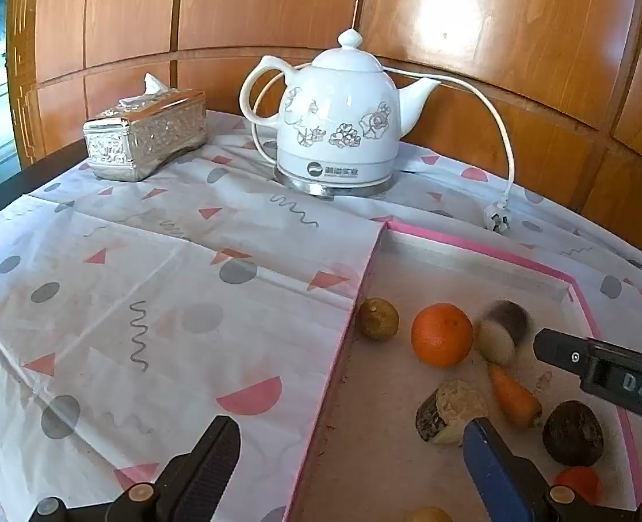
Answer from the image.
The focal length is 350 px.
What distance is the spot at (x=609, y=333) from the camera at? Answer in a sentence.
The depth is 24.9 cm.
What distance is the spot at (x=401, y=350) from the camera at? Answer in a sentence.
The depth is 20.9 cm.
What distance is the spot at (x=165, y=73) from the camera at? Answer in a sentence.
The depth is 60.1 cm.
